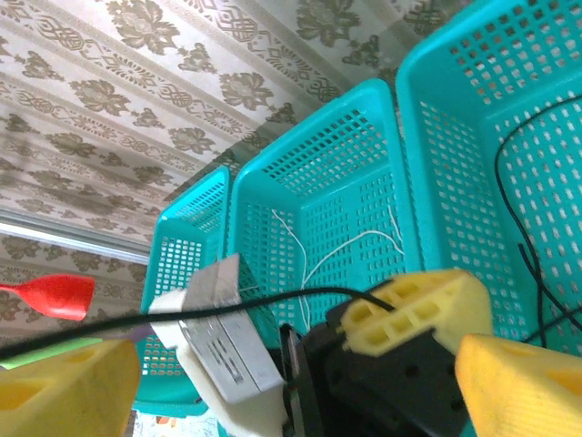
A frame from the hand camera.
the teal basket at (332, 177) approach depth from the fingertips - 0.396 metres
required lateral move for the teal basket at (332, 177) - Right
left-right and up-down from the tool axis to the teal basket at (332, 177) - Right by 0.055 metres, down by 0.084 metres
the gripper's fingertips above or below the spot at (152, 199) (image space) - Below
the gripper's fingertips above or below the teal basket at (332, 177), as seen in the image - Below
